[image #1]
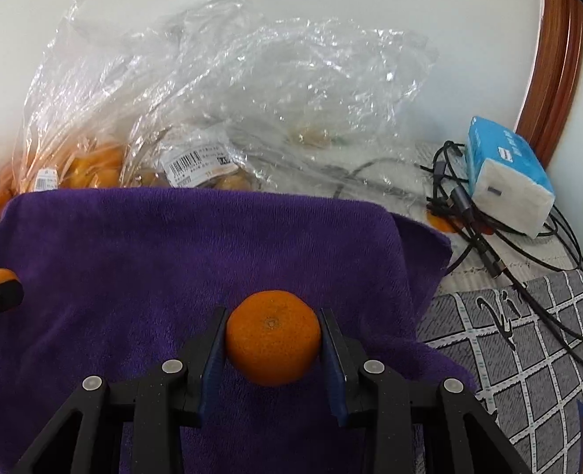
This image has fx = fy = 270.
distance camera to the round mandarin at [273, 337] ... 91 millimetres.
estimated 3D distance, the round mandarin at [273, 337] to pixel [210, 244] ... 94 millimetres.
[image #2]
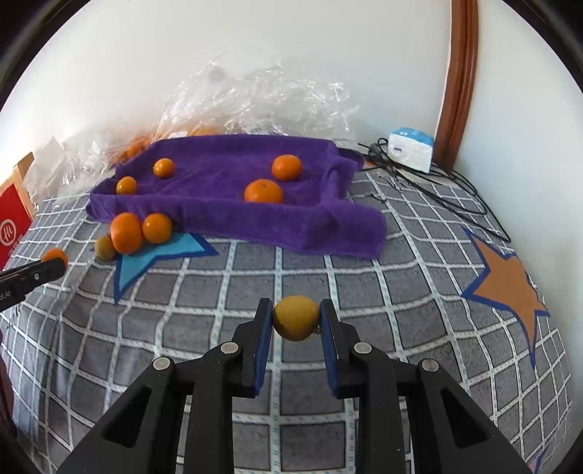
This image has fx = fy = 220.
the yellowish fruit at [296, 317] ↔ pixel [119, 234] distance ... 187 millimetres.
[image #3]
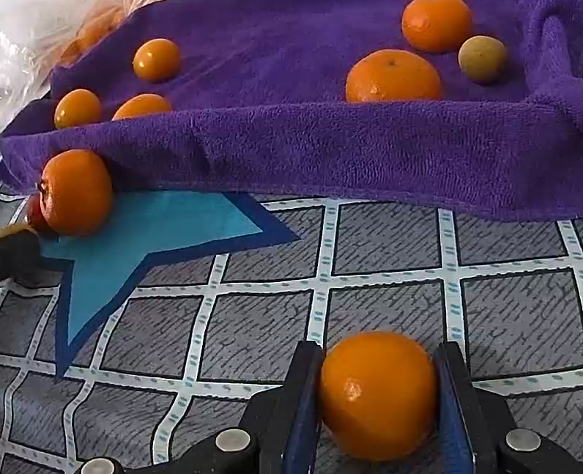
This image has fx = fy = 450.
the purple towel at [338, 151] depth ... 162 millimetres.
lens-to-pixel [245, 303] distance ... 155 millimetres.
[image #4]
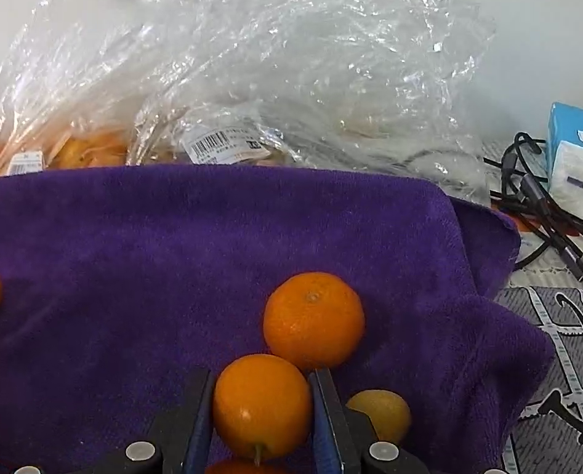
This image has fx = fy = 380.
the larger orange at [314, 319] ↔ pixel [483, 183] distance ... 188 millimetres.
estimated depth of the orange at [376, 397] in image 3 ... 92 millimetres.
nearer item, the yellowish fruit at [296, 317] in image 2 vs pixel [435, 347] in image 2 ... The yellowish fruit at [296, 317] in image 2.
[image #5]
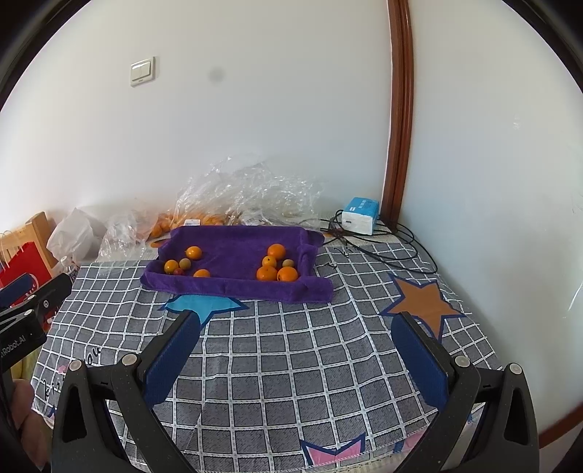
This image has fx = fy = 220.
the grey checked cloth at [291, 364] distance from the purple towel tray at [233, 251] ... 310 millimetres.
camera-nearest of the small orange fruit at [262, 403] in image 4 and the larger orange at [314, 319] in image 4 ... The small orange fruit.
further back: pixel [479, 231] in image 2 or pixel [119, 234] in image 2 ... Pixel [479, 231] in image 2.
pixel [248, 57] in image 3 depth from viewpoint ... 284 millimetres.
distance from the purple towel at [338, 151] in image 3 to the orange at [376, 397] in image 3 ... 96 millimetres.
